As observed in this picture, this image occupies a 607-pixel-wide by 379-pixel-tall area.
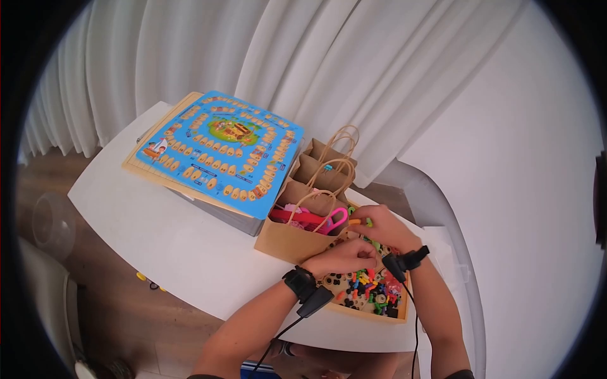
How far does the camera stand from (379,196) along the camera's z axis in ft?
5.277

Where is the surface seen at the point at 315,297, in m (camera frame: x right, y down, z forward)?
(0.008, 0.173, 0.315)

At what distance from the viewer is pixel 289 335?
0.332 meters

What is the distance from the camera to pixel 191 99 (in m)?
0.372

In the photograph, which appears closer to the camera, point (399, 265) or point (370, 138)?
point (399, 265)

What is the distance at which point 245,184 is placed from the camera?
1.028 feet

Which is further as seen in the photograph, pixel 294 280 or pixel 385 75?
pixel 385 75

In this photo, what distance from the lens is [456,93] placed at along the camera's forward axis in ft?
2.395

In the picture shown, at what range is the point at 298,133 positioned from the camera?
1.486 feet

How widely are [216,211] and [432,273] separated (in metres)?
0.446

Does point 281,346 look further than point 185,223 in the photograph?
Yes

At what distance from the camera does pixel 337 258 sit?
33.9cm

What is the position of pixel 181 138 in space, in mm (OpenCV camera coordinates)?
(-250, -120, 301)

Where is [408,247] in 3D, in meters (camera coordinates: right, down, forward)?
(0.196, 0.096, 0.352)

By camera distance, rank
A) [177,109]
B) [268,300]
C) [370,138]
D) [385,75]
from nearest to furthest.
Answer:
[268,300], [177,109], [385,75], [370,138]

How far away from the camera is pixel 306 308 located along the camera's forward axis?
30.6cm

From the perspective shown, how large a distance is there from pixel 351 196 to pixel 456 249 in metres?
1.358

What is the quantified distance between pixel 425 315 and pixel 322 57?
82.1cm

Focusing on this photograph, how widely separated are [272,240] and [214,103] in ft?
1.160

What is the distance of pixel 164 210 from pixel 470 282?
76.15 inches

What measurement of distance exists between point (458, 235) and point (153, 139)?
188.8 cm

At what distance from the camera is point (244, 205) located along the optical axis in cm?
29.5

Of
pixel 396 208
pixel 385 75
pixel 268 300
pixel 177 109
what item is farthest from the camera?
pixel 396 208
